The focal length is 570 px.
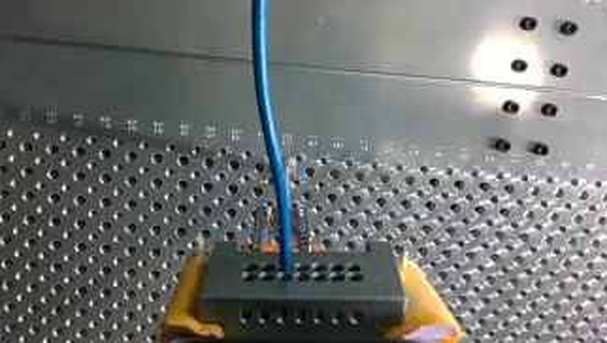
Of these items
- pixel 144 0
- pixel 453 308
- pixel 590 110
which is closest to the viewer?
pixel 144 0

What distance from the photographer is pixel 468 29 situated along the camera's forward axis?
1.390 ft

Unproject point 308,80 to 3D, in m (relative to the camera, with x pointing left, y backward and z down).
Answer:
(-0.003, -0.430, -0.069)

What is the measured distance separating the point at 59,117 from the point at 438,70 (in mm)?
288

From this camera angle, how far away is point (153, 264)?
465 millimetres

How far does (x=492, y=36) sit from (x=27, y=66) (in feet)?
1.13

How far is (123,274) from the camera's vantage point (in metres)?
0.47

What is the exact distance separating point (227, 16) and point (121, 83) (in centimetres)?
9.4

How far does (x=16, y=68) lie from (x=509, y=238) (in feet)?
1.33

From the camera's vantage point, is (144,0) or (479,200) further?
(479,200)

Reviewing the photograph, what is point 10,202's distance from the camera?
448 mm

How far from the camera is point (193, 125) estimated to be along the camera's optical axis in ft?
1.43

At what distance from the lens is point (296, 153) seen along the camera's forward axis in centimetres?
44.4

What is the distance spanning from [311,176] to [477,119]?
13.5cm

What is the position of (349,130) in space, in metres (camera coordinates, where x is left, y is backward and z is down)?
(-0.036, -0.441, -0.031)

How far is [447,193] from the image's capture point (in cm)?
45.7

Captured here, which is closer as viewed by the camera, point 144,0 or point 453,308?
point 144,0

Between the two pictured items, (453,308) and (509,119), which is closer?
(509,119)

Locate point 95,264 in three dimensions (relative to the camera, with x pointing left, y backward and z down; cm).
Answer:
(17.2, -46.4, 7.7)

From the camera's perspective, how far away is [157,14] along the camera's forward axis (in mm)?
414

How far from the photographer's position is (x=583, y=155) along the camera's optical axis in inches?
17.77

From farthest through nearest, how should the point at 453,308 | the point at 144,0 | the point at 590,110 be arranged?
the point at 453,308
the point at 590,110
the point at 144,0

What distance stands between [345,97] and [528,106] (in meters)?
0.14
